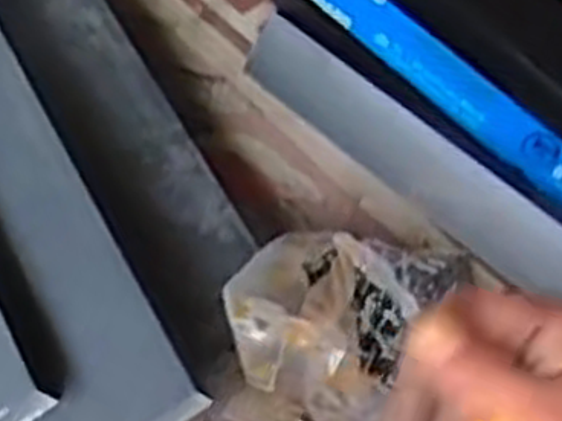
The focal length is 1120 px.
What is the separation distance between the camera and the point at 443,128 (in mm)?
714

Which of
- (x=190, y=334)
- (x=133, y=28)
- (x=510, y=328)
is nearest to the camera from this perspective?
(x=510, y=328)

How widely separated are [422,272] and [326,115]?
0.133 metres

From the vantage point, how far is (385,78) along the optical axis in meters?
0.733

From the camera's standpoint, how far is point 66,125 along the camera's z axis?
2.308 ft

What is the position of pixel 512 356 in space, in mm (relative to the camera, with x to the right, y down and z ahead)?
(73, 46, 355)

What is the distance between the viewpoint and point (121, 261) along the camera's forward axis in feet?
2.107

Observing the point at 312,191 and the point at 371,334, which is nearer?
the point at 371,334

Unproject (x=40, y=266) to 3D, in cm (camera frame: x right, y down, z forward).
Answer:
(-14.1, 3.3, 65.9)

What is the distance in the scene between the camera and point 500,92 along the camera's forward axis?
0.739 m

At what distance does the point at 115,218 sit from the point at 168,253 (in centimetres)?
3.9

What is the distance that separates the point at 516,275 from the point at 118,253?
24.2 centimetres

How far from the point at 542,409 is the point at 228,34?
0.517 meters

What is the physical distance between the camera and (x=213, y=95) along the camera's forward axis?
78.7cm

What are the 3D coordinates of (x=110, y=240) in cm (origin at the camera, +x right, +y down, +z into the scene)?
(-9.8, 1.7, 65.0)

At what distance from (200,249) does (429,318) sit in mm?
335

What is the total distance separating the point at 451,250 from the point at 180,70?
0.774ft

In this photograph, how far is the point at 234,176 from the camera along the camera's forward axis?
0.738 meters

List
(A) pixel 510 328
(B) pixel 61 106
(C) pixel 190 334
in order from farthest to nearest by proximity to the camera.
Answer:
(B) pixel 61 106, (C) pixel 190 334, (A) pixel 510 328

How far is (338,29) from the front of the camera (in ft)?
2.500

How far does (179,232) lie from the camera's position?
69.2cm

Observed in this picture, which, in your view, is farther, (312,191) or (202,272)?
(312,191)

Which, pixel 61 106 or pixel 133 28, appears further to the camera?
pixel 133 28
